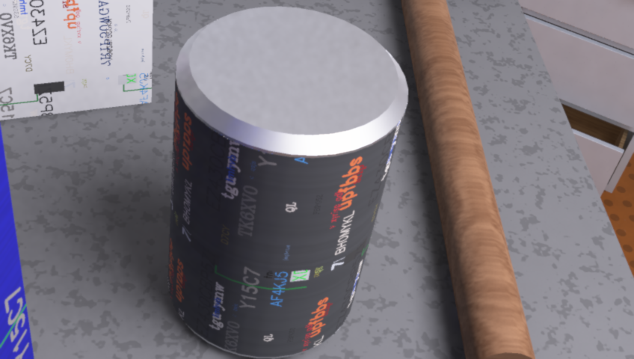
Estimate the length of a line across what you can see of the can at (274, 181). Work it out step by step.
Real size ≈ 7.1 cm
Endpoints: (171, 178), (384, 186)
Apparent size = √((384 − 171)² + (186 − 178)²) = 213 px
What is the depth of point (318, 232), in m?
0.275
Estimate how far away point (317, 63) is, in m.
0.275
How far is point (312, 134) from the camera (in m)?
0.250
